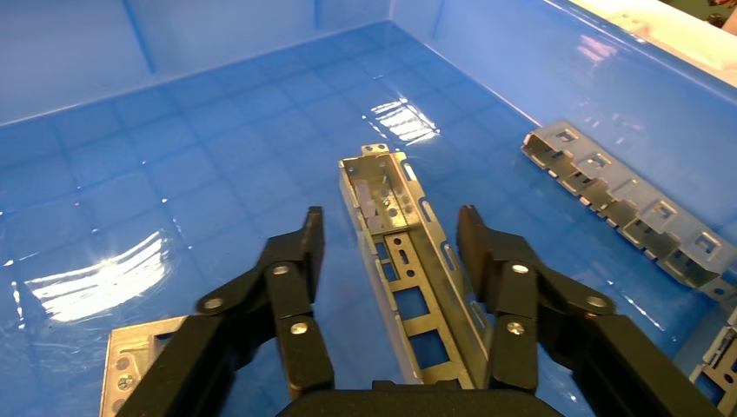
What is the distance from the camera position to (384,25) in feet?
1.042

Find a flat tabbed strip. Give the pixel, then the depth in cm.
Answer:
[626, 204], 20.1 cm

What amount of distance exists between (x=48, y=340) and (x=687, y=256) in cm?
28.9

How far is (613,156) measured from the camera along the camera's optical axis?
222 millimetres

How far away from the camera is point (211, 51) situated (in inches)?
9.93

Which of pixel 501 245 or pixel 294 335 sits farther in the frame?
pixel 501 245

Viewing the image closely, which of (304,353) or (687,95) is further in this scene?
(687,95)

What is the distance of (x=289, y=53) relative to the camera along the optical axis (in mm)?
280

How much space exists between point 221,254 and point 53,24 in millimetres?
150

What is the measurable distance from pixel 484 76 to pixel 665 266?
16.7cm

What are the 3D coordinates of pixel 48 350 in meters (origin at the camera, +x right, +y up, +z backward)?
(-0.127, -0.054, -0.148)

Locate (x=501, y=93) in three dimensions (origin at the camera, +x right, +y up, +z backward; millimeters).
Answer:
(95, 86, -271)

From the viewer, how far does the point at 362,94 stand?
26.0cm

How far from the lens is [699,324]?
0.589 ft

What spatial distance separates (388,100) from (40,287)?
0.213 meters

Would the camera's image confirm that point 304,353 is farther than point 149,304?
No

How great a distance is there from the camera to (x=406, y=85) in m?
0.271

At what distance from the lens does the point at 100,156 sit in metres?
0.207
